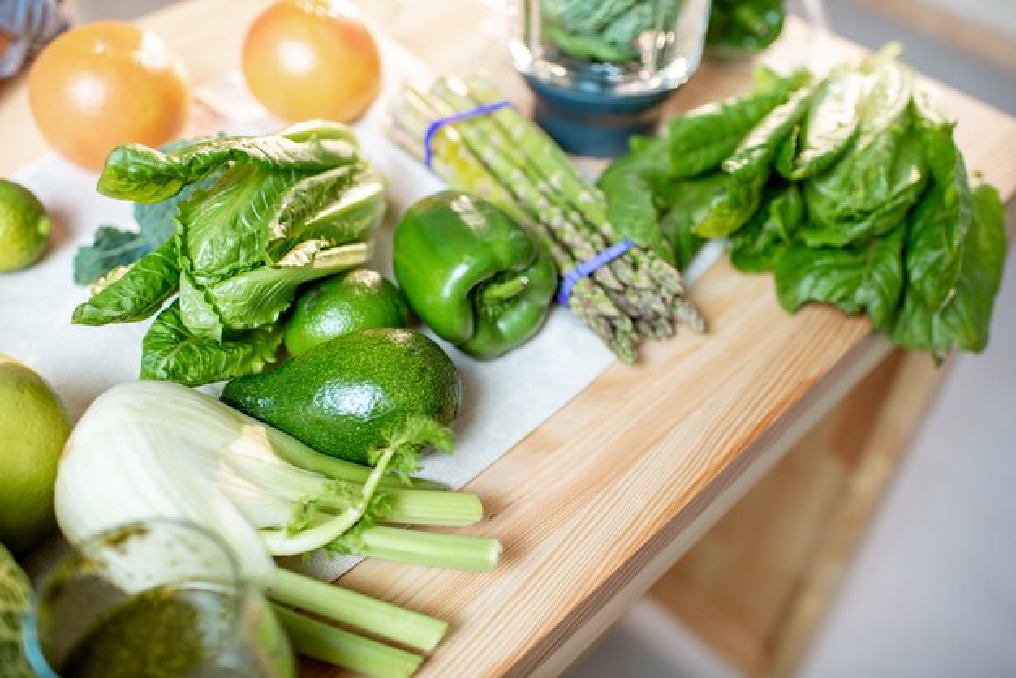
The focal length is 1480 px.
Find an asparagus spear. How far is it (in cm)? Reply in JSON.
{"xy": [490, 188], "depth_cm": 91.7}
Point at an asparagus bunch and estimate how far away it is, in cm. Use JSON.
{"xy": [546, 210], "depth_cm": 90.5}
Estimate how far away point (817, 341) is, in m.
0.880
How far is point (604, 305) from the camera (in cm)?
86.2
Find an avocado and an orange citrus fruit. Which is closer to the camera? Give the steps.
Avocado: pixel (353, 391), depth ≈ 75.7 cm
Orange citrus fruit: pixel (107, 91), depth ≈ 88.3 cm
Comparison: 75.7 < 88.3
Closer to the camera: avocado
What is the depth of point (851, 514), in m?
1.182
